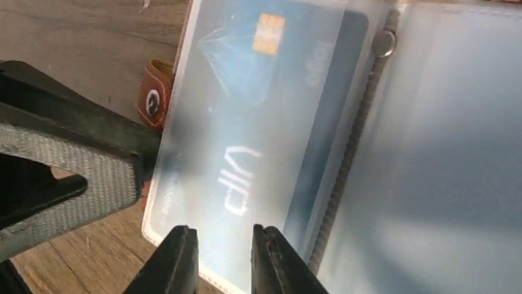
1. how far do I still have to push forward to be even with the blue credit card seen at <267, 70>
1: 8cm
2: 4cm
2
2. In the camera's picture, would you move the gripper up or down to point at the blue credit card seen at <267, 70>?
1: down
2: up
2
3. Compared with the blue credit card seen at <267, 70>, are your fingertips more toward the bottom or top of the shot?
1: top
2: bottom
2
